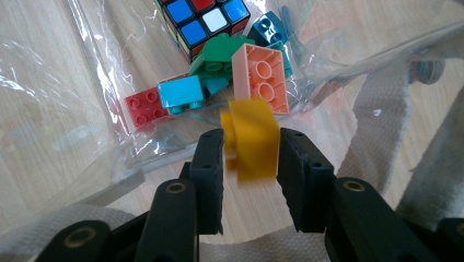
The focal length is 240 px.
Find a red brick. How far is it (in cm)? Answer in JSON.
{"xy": [142, 106], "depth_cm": 20.8}
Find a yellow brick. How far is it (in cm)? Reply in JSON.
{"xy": [252, 135], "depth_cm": 10.5}
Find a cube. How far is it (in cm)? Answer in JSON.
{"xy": [205, 18], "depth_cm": 17.4}
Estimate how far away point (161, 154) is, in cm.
22.1
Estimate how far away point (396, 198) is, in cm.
26.4
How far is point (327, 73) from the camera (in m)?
0.250
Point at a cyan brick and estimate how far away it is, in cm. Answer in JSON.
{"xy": [182, 92], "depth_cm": 17.8}
